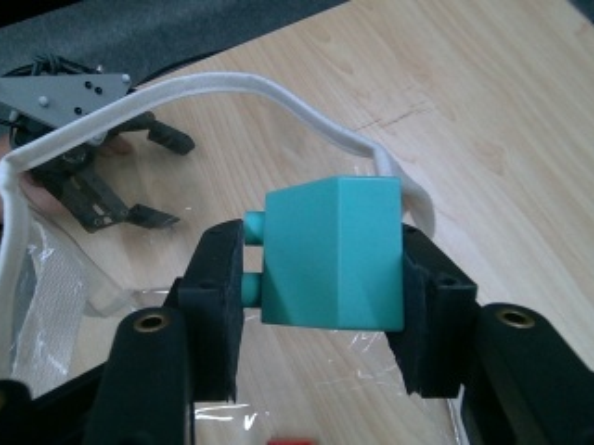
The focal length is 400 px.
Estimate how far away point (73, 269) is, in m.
0.20
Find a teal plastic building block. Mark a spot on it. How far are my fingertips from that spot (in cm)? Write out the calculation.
Where the fingertips would meet: pixel (307, 246), depth ≈ 11.2 cm
Teal plastic building block: pixel (327, 228), depth ≈ 8.7 cm
Ahead = object depth - fingertip depth = 8.7 - 11.2 = -2.5 cm
Right of the fingertips ≈ 0.2 cm
Down from the fingertips ≈ -0.5 cm
Total distance = sqrt(ahead^2 + right^2 + down^2) = sqrt((-2.5)^2 + 0.2^2 + (-0.5)^2) = 2.6 cm
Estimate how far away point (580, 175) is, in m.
0.35
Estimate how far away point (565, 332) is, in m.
0.31
